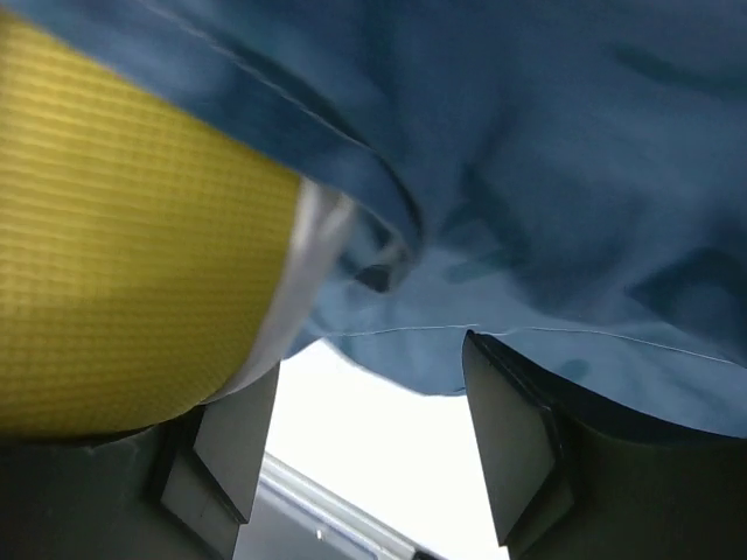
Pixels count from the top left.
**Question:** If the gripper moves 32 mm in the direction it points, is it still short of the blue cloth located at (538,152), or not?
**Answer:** Yes

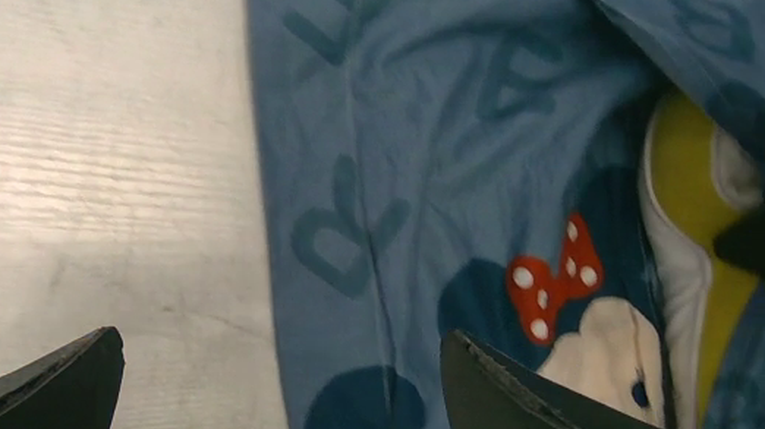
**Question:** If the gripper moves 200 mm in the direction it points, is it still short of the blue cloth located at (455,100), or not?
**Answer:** No

